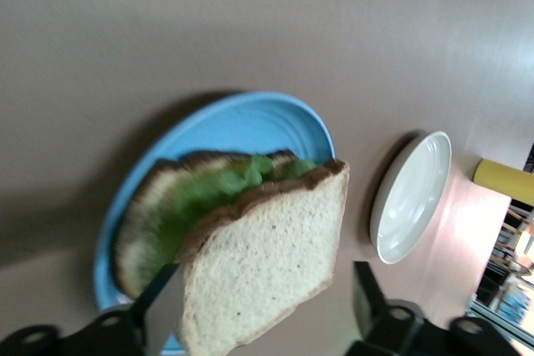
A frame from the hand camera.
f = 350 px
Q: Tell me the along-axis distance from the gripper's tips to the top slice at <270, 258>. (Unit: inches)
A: 2.2
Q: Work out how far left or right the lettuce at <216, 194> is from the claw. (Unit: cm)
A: left: 3.6
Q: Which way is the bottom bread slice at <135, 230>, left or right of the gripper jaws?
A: left
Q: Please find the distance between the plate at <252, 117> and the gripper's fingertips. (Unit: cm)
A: 12.0
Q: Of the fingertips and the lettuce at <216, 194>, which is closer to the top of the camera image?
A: the lettuce at <216, 194>
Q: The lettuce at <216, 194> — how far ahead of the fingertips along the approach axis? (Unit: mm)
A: 53
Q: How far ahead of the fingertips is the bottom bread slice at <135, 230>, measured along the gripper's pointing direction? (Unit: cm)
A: 2.8
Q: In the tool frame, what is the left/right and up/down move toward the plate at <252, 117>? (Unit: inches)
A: left: 0.7; up: 2.9
